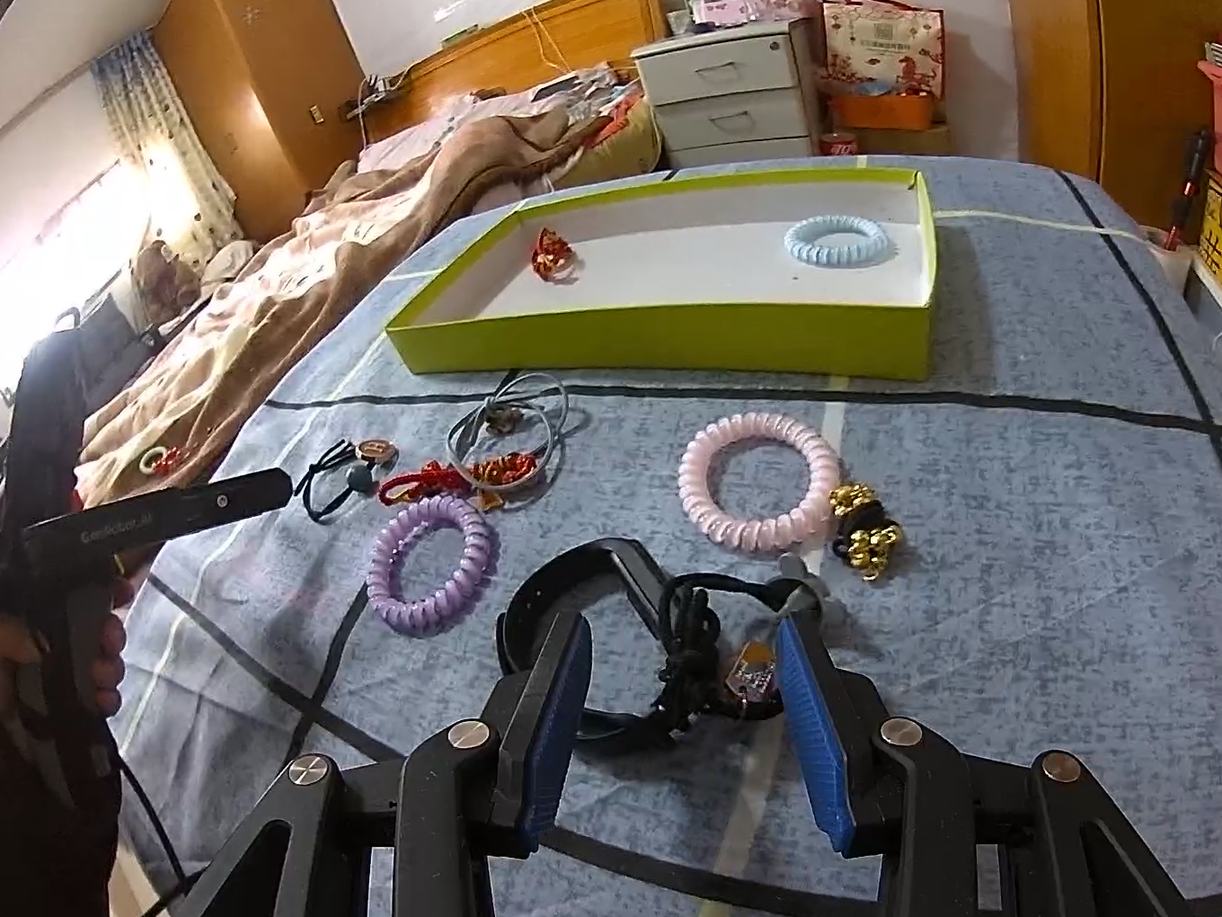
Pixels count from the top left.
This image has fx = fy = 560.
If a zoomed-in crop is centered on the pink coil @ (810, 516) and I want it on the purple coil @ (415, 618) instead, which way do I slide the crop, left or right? left
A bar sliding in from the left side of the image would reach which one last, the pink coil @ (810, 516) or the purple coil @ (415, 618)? the pink coil
